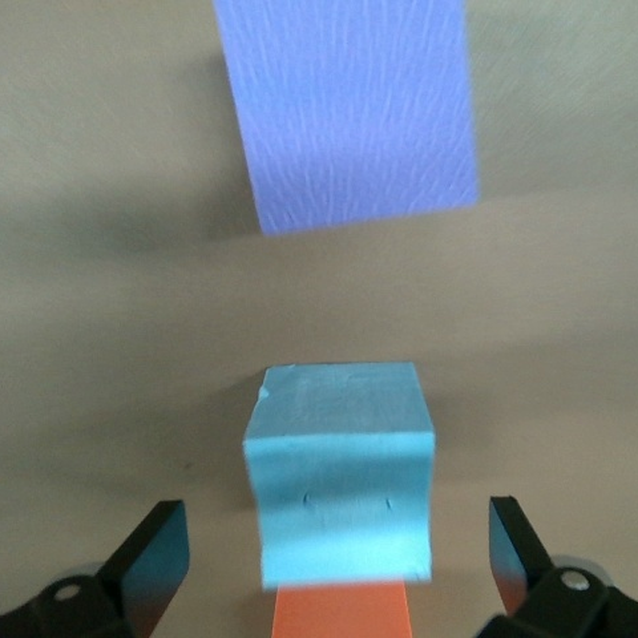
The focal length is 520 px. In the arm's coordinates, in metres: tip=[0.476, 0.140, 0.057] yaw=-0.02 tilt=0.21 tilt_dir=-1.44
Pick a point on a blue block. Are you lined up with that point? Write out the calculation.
Blue block: pixel (340, 471)
Going straight down, the gripper lands at: (338, 508)
Error right in the image ≈ 0.002 m
Error up in the image ≈ 0.016 m
Image right, in the arm's axes = (cos(yaw), sin(yaw)) = (cos(-0.02), sin(-0.02)) = (1.000, -0.020)
Image up, in the arm's axes = (-sin(yaw), cos(yaw)) = (0.020, 1.000)
Move = error right × image right + error up × image up = 0.002 × (1.000, -0.020) + 0.016 × (0.020, 1.000) = (0.002, 0.016) m
Goal = tip + move = (0.476, 0.140) + (0.002, 0.016) = (0.478, 0.156) m
Length of the move = √(0.002² + 0.016²) = 0.016 m
Lined up (within 0.02 m)? 0.016 < 0.02, so yes
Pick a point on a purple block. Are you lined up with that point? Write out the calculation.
Purple block: pixel (350, 112)
Going straight down, the gripper lands at: (338, 508)
Error right in the image ≈ 0.007 m
Error up in the image ≈ 0.116 m
Image right, in the arm's axes = (cos(yaw), sin(yaw)) = (cos(-0.02), sin(-0.02)) = (1.000, -0.020)
Image up, in the arm's axes = (-sin(yaw), cos(yaw)) = (0.020, 1.000)
Move = error right × image right + error up × image up = 0.007 × (1.000, -0.020) + 0.116 × (0.020, 1.000) = (0.009, 0.116) m
Goal = tip + move = (0.476, 0.140) + (0.009, 0.116) = (0.485, 0.256) m
Length of the move = √(0.009² + 0.116²) = 0.116 m
Lined up (within 0.02 m)? 0.116 ≥ 0.02, so no
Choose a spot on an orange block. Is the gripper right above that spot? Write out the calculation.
Orange block: pixel (340, 616)
Going straight down, the gripper lands at: (338, 508)
Error right in the image ≈ -0.003 m
Error up in the image ≈ -0.093 m
Image right, in the arm's axes = (cos(yaw), sin(yaw)) = (cos(-0.02), sin(-0.02)) = (1.000, -0.020)
Image up, in the arm's axes = (-sin(yaw), cos(yaw)) = (0.020, 1.000)
Move = error right × image right + error up × image up = -0.003 × (1.000, -0.020) + (-0.093) × (0.020, 1.000) = (-0.005, -0.093) m
Goal = tip + move = (0.476, 0.140) + (-0.005, -0.093) = (0.471, 0.047) m
Length of the move = √((-0.005)² + (-0.093)²) = 0.093 m
Lined up (within 0.02 m)? 0.093 ≥ 0.02, so no
